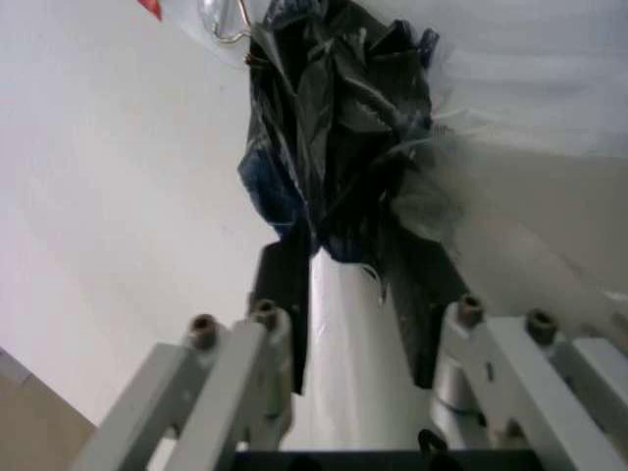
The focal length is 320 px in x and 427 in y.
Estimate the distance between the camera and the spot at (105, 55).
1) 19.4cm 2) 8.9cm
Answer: 1
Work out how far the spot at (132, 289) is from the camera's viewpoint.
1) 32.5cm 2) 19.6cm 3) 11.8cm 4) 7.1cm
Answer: 1
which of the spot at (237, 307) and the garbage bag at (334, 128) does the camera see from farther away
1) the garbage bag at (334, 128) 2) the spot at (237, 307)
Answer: 2
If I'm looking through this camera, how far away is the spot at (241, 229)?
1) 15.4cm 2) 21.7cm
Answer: 2
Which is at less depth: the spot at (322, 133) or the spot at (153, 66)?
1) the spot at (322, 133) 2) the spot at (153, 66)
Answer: 1
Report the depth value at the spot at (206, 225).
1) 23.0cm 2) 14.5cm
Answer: 1
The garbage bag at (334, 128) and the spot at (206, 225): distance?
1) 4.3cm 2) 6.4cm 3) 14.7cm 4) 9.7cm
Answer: 3
